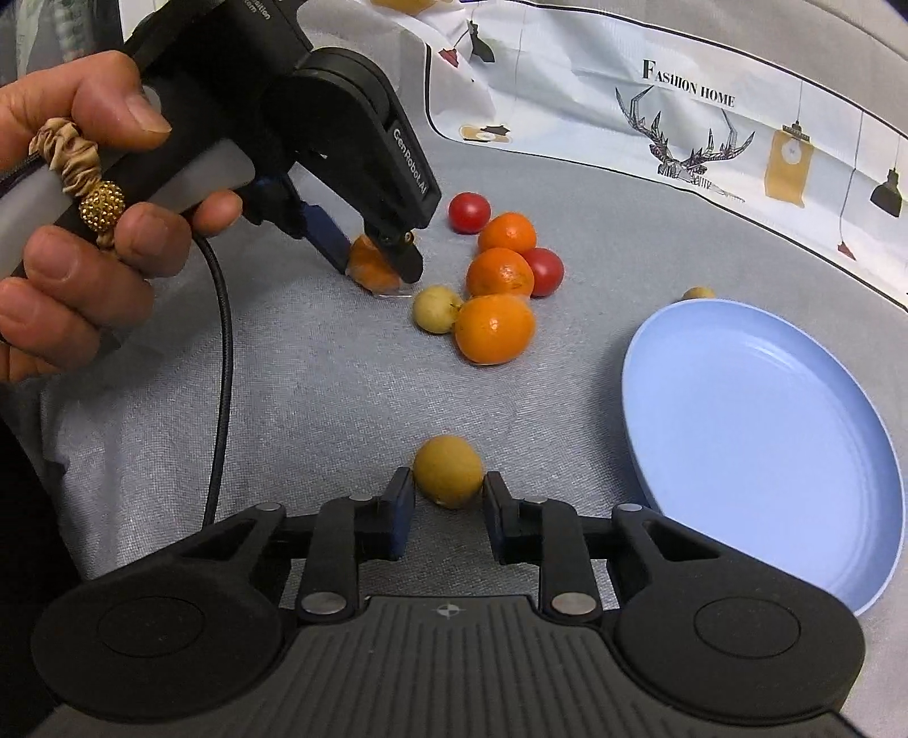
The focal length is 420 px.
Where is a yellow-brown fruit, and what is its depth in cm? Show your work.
Location: (449, 470)
Edge pixels: (421, 445), (474, 498)
Span in pixels = sqrt((474 - 421)^2 + (498 - 445)^2) = 75 px
Physical span ≈ 2.5 cm
Distance from the camera = focal length * physical span / span in pixels = 420 * 2.5 / 75 = 14.0 cm
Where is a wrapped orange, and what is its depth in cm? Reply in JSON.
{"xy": [366, 264], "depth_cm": 23.9}
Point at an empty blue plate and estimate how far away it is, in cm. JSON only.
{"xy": [761, 420], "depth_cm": 19.3}
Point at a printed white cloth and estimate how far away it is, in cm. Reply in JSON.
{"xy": [681, 114], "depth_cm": 39.9}
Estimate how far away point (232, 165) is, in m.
0.128
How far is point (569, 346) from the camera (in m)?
0.234
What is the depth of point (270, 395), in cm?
20.5
